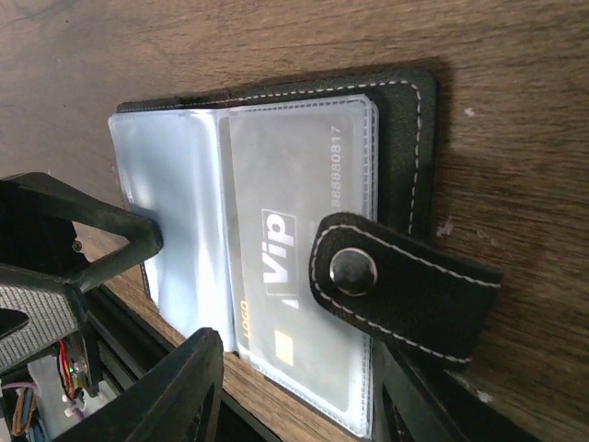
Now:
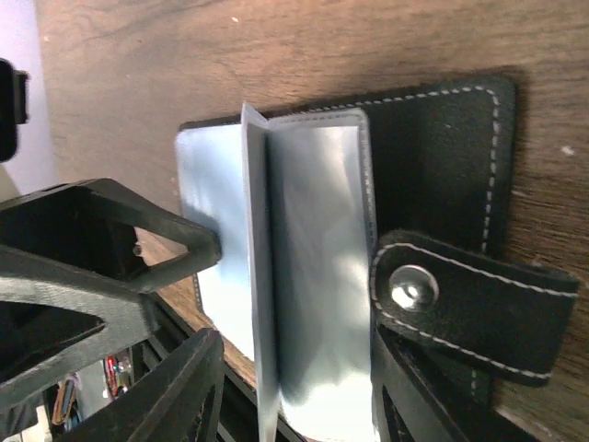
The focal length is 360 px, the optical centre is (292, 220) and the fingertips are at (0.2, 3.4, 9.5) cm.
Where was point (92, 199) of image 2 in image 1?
[20, 193]
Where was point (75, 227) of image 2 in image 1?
[6, 222]
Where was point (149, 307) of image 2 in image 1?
[75, 297]
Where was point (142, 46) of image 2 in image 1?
[70, 27]
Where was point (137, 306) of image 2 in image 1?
[62, 297]
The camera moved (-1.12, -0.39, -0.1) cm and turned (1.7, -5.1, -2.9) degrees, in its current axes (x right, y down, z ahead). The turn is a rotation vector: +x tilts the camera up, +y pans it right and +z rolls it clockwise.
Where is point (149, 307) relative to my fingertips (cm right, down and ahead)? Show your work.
In image 1: (75, 297)
Lens distortion: small
Without the rotation = (75, 297) rotated by (-1.7, 5.1, 2.9) degrees = (112, 294)
Disparity in x = 112 - 149 = -37 px
Pixels from centre = 112 - 292 = -180 px
Depth = (focal length * move right - pixels from centre * move ahead) / disparity = (360 * (-1.12) - (-180) * (-0.1)) / (-37) = (-403.2 - 18) / (-37) = -421.2 / (-37) = 11.4 cm
Right of the camera = (x - centre x) * depth / focal length = (149 - 292) * 11.4 / 360 = -4.5 cm
Down from the camera = (y - centre y) * depth / focal length = (307 - 220) * 11.4 / 360 = 2.8 cm
From the fingertips = (right, down, depth) - fingertips = (-4.5, 2.8, 11.4) - (0.2, 3.4, 9.5) = (-4.7, -0.6, 1.9) cm
If I closed now, would that point be between the fingertips? no
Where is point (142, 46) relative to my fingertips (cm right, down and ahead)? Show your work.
In image 1: (70, 27)
Lens distortion: small
Without the rotation = (70, 27) rotated by (-1.7, 5.1, 2.9) degrees = (124, 40)
Disparity in x = 124 - 142 = -18 px
Pixels from centre = 124 - 292 = -168 px
Depth = (focal length * move right - pixels from centre * move ahead) / disparity = (360 * (-1.12) - (-168) * (-0.1)) / (-18) = (-403.2 - 16.8) / (-18) = -420 / (-18) = 23.3 cm
Right of the camera ≈ -9.9 cm
Down from the camera ≈ -11.4 cm
From the fingertips = (right, down, depth) - fingertips = (-9.9, -11.4, 23.3) - (0.2, 3.4, 9.5) = (-10.1, -14.8, 13.8) cm
If I closed now, would that point be between the fingertips? no
